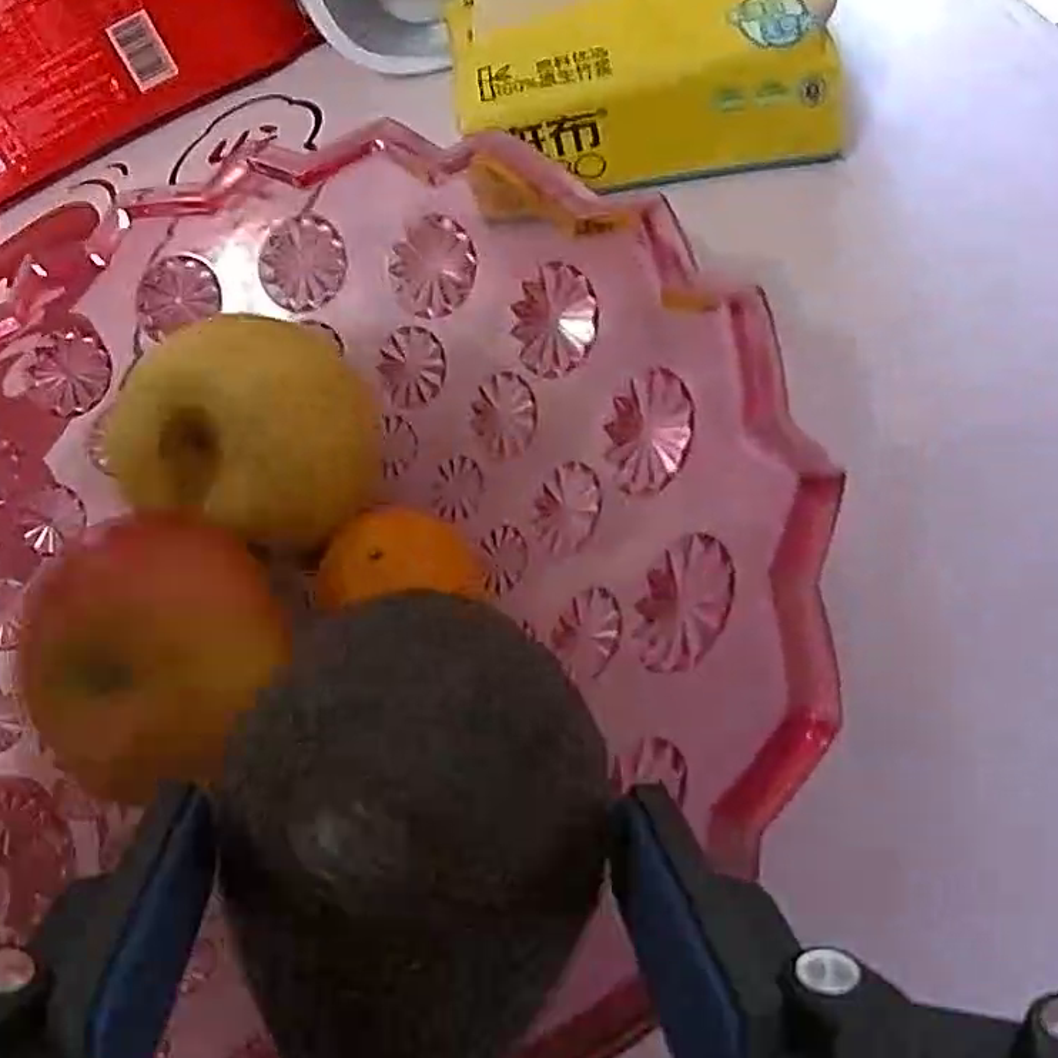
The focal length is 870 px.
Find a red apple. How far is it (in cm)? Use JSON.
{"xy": [157, 625], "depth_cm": 17.8}
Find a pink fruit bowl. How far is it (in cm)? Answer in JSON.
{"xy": [585, 399], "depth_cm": 20.5}
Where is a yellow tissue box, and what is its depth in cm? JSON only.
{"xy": [703, 64], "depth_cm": 23.3}
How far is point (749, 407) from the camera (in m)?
0.161
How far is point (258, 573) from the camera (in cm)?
19.7
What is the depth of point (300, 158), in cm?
23.7
